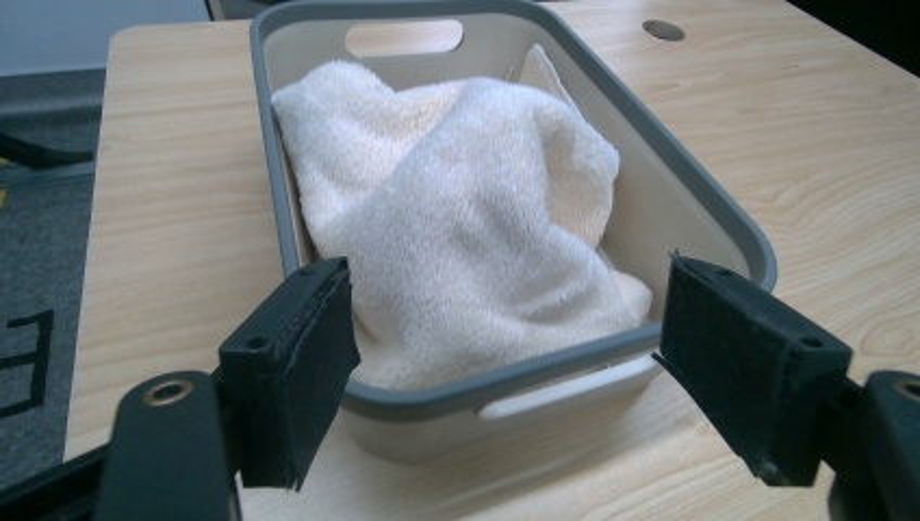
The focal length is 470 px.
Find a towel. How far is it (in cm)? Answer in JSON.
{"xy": [467, 207], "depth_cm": 17.1}
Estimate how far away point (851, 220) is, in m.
0.356
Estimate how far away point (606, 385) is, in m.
0.183
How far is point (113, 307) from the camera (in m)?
0.244
